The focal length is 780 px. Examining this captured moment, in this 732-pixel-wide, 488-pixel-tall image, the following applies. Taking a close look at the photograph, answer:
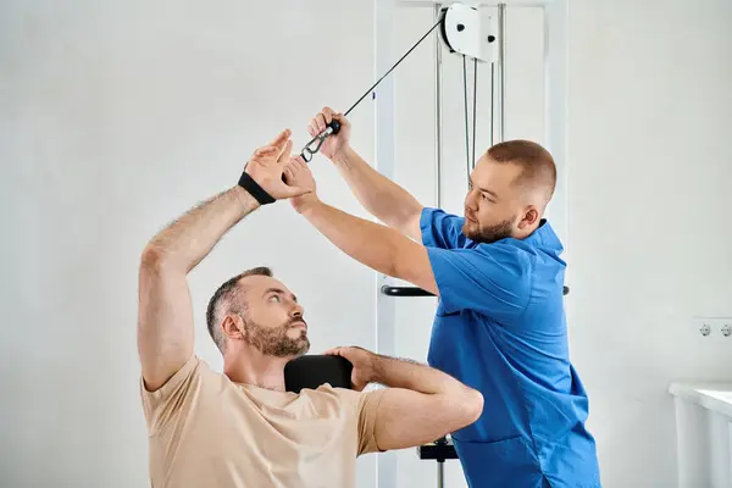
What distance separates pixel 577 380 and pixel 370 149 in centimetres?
130

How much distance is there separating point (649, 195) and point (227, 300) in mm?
1880

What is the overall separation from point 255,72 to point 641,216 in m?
1.55

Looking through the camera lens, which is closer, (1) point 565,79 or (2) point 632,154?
(1) point 565,79

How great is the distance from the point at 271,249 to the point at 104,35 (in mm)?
1007

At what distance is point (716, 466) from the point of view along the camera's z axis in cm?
285

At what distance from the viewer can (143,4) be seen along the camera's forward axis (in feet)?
9.50

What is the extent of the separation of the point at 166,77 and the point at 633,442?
7.30 ft

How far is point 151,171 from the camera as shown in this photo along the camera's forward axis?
290 centimetres

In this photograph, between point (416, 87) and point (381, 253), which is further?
point (416, 87)

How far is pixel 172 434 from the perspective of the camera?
1432 mm

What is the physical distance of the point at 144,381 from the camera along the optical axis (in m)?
1.42

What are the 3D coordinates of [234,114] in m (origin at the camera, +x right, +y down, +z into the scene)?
(-0.49, -0.48, 2.89)

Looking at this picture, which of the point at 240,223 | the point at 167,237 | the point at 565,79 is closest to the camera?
the point at 167,237

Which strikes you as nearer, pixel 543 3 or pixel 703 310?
pixel 543 3

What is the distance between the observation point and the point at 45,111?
2.91 m

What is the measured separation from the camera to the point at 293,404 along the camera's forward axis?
5.18 ft

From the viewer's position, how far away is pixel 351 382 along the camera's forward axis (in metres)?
1.75

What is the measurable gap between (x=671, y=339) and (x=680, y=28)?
1.18 meters

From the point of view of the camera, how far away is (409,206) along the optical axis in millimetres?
2119

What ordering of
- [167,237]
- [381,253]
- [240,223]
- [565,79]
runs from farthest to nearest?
1. [240,223]
2. [565,79]
3. [381,253]
4. [167,237]

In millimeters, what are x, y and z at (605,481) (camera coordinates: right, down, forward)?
(907, 898, 2951)

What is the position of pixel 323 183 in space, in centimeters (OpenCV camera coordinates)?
(-16, -22, 288)
